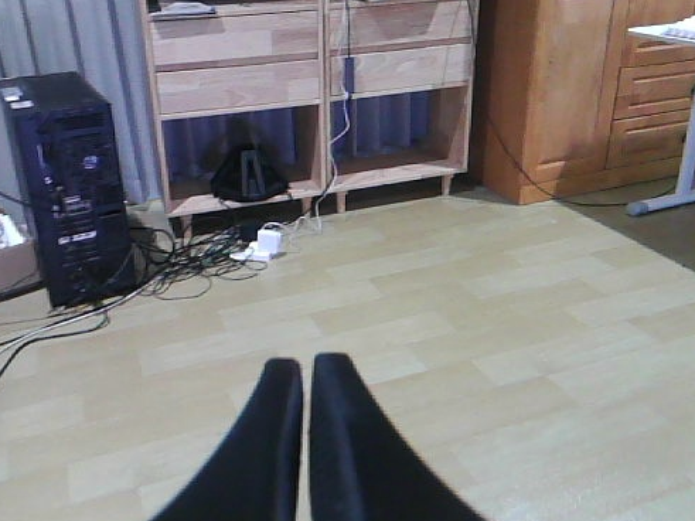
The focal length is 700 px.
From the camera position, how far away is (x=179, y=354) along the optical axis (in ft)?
5.871

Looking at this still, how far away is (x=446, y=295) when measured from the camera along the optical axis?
2.069 metres

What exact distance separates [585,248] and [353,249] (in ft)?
2.475

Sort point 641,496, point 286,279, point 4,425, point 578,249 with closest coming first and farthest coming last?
point 641,496 → point 4,425 → point 286,279 → point 578,249

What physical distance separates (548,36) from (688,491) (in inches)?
62.70

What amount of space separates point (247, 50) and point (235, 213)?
2.044ft

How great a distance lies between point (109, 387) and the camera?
1.668 meters

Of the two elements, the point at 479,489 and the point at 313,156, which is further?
the point at 313,156

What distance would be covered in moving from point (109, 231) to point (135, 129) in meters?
0.730

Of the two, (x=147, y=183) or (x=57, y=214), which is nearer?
(x=57, y=214)

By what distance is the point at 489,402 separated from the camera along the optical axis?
1.619 meters

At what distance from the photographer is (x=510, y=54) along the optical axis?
2545mm

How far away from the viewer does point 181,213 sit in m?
2.378

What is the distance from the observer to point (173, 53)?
2.135 m

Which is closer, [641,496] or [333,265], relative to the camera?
[641,496]

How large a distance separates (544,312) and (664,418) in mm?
472

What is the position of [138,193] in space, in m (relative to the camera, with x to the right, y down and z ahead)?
(-0.816, -0.261, 2.679)

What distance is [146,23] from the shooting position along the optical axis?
2.071m

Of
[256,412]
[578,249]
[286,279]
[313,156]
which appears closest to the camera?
[256,412]

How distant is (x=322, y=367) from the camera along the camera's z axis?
116 mm

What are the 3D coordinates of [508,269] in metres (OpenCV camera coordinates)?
(0.497, 0.028, 2.210)

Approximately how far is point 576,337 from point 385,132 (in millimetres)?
1381

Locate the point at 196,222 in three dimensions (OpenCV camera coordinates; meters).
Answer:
(-0.554, -0.136, 2.526)
